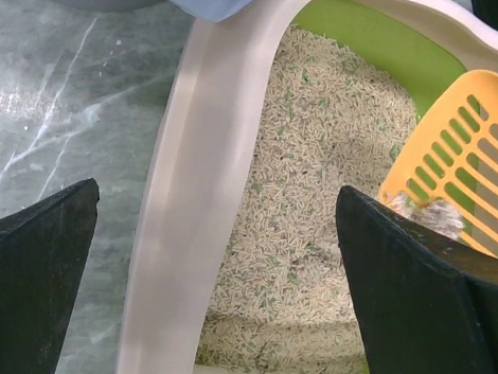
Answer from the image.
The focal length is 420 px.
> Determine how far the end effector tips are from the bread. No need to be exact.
Can't see any bread.
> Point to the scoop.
(488, 173)
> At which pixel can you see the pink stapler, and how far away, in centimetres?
Not found.
